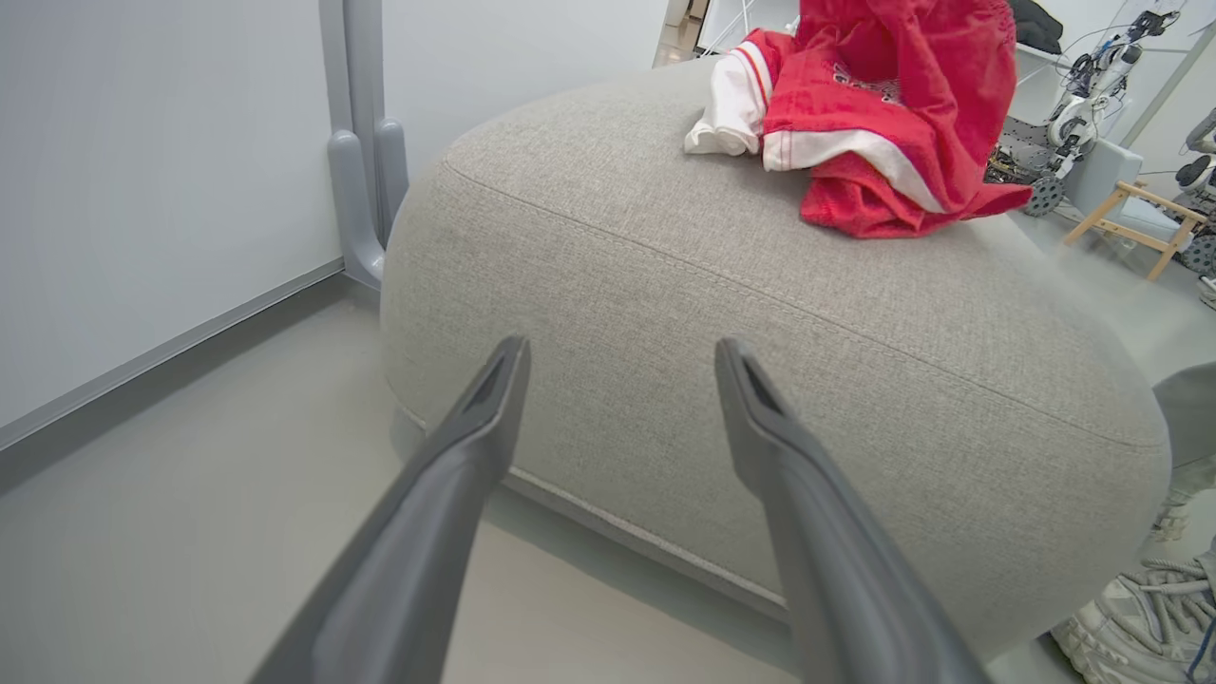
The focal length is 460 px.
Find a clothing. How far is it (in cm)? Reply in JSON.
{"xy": [883, 114], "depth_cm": 27.2}
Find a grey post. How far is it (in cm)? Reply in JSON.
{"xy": [356, 191], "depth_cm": 53.8}
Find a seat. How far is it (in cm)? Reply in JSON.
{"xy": [760, 313], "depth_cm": 25.8}
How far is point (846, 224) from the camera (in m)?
0.281
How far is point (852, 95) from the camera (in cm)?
27.8
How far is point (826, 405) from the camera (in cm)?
25.4
